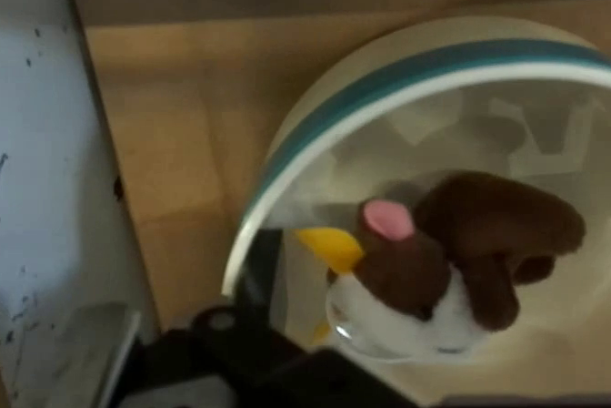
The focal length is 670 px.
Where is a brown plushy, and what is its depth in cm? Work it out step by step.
Location: (492, 226)
Opposite edges: (358, 233), (555, 261)
Apparent span = sqrt((555 - 358)^2 + (261 - 233)^2) = 199 px
True span: about 5.3 cm
Distance from the camera = focal length * true span / apparent span = 670 * 5.3 / 199 = 17.8 cm
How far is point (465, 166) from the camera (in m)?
0.177
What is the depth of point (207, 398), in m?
0.111
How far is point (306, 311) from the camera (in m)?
0.175
